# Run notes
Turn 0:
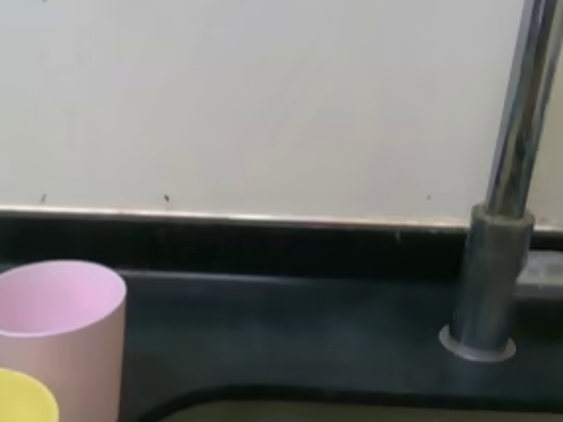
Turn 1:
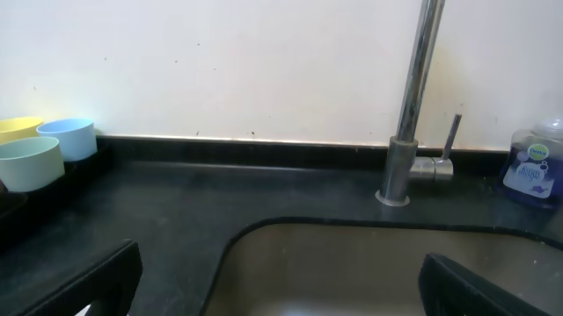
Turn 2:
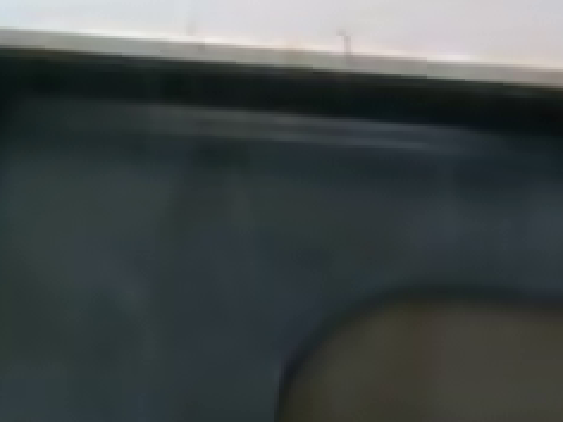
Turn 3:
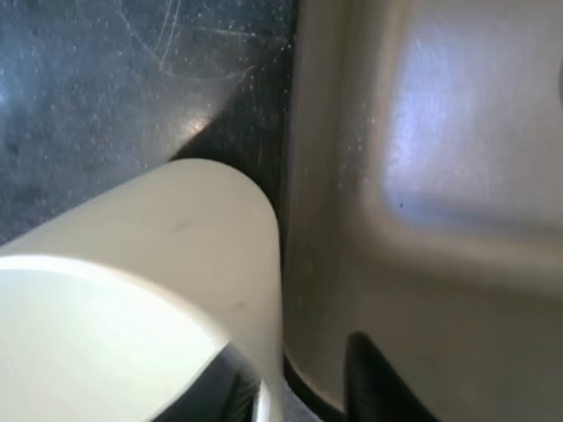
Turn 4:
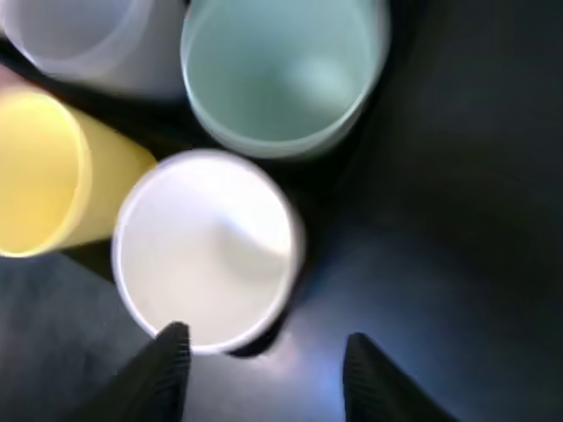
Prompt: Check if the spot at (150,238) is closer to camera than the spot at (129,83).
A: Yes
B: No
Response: A: Yes

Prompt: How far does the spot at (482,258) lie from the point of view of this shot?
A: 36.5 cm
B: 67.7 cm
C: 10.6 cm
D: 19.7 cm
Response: D: 19.7 cm

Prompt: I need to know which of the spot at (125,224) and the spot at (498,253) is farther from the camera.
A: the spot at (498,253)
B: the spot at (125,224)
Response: A: the spot at (498,253)

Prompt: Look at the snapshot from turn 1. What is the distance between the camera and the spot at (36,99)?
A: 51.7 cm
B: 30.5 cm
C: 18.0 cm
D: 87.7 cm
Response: A: 51.7 cm

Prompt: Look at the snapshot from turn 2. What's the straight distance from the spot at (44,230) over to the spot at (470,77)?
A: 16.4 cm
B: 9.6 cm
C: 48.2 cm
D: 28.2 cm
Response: D: 28.2 cm

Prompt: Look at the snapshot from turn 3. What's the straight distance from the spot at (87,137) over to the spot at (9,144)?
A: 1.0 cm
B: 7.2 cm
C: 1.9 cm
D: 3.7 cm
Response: D: 3.7 cm

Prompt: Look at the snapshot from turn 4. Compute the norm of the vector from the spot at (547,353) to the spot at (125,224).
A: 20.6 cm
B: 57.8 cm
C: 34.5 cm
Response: A: 20.6 cm

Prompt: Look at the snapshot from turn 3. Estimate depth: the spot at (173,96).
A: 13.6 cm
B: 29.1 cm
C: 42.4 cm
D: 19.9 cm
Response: A: 13.6 cm

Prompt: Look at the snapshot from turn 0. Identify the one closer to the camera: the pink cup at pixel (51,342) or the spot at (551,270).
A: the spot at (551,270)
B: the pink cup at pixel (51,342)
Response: B: the pink cup at pixel (51,342)

